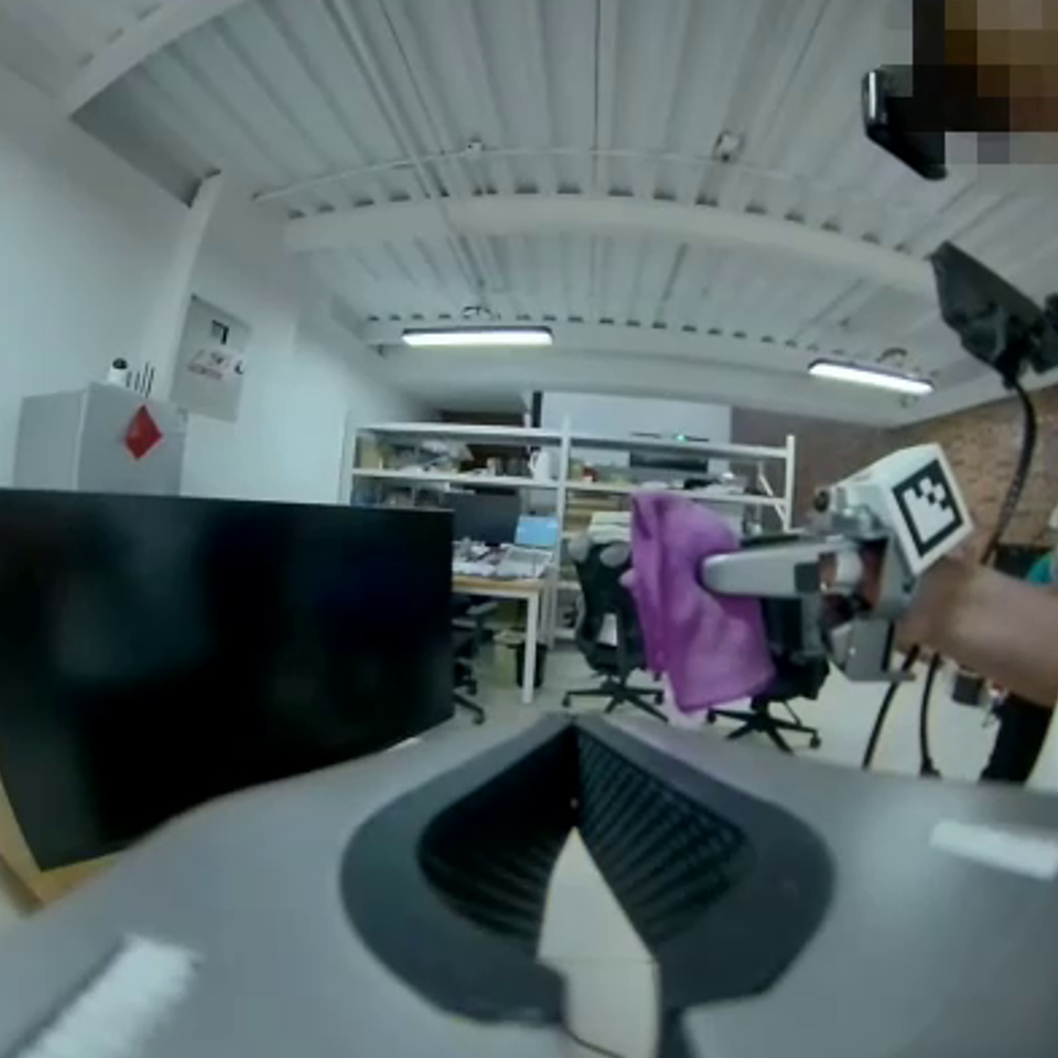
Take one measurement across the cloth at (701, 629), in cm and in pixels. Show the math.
Physical span ≈ 13.3 cm
Edges: (664, 494), (722, 704)
Apparent span = √((722 − 664)² + (704 − 494)²) = 218 px
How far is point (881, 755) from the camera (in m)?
1.55
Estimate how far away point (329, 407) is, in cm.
283.5
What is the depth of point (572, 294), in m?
2.71
